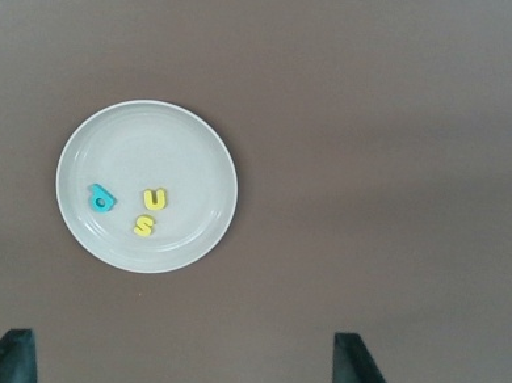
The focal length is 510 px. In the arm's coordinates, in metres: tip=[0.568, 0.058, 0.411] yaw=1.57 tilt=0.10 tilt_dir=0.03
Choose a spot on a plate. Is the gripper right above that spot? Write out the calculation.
Plate: at (145, 173)
Going straight down, the gripper lands at: (207, 137)
Offset right in the image ≈ -0.071 m
Offset up in the image ≈ -0.042 m
Image right, in the arm's axes = (cos(yaw), sin(yaw)) = (cos(1.57), sin(1.57)) = (0.001, 1.000)
Image up, in the arm's axes = (-sin(yaw), cos(yaw)) = (-1.000, 0.001)
Move = offset right · image right + offset up · image up = -0.071 · (0.001, 1.000) + (-0.042) · (-1.000, 0.001) = (0.042, -0.071) m
Goal = tip + move = (0.568, 0.058) + (0.042, -0.071) = (0.610, -0.013) m
Distance to move = √(0.042² + (-0.071)²) = 0.082 m
Lined up (within 0.02 m)? 0.082 ≥ 0.02, so no
